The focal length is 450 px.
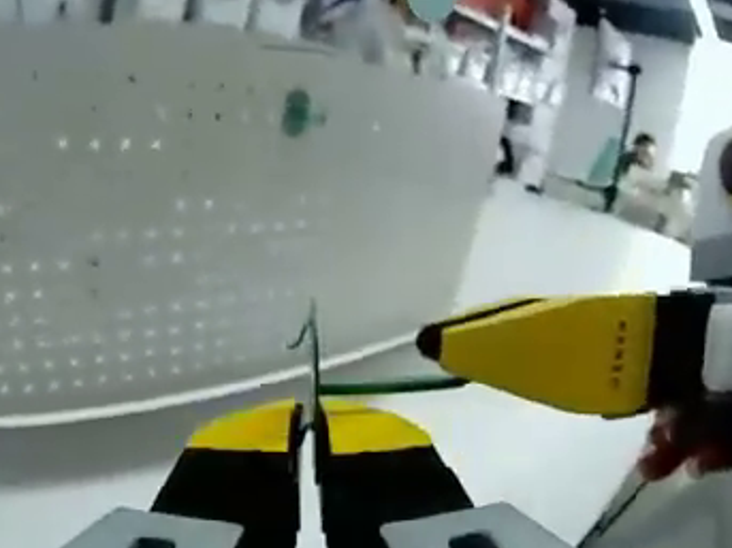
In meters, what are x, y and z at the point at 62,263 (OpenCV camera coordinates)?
(-0.244, 0.001, 0.312)

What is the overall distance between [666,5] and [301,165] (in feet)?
17.579

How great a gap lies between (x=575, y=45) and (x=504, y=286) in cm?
501.8

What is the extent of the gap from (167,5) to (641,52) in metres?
5.371

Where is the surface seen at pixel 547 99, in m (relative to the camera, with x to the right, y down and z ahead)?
(2.068, -1.819, 4.480)

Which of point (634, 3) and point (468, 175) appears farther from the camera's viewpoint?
point (634, 3)

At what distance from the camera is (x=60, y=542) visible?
259 millimetres

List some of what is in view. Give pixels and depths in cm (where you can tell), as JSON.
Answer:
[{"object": "thin metal plate", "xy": [310, 348]}, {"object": "white pegboard", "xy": [167, 222], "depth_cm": 35.8}, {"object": "green hook", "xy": [295, 114], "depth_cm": 39.1}]

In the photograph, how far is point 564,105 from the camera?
15.483 ft

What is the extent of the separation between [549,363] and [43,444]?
447mm

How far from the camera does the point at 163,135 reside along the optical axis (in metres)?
0.321

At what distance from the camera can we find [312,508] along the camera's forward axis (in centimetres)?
37.8

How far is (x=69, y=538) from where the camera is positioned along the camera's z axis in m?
0.267

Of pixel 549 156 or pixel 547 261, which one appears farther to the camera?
pixel 549 156

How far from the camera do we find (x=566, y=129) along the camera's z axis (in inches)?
186.37

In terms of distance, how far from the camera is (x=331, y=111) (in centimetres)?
41.6

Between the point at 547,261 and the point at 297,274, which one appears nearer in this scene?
the point at 297,274

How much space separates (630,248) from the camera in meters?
1.427
